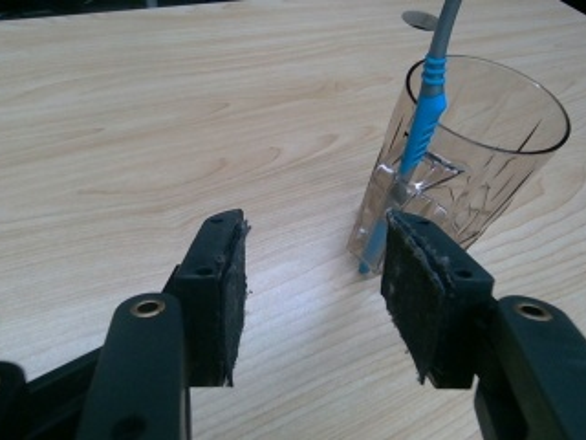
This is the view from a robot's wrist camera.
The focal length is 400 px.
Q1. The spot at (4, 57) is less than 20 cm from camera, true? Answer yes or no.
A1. no

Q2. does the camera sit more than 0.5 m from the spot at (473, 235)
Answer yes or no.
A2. no

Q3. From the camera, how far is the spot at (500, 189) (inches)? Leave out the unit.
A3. 7.3

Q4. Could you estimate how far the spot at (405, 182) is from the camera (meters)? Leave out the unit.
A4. 0.173

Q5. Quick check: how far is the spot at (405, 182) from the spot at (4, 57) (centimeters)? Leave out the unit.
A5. 34.7

